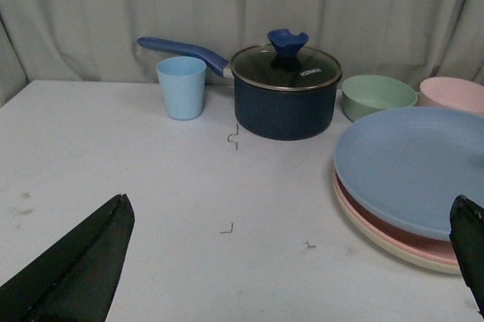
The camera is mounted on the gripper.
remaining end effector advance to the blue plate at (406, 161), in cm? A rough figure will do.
around 33 cm
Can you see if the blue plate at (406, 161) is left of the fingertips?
no
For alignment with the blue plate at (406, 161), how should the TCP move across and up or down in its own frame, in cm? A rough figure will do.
19 cm to the right and 23 cm down
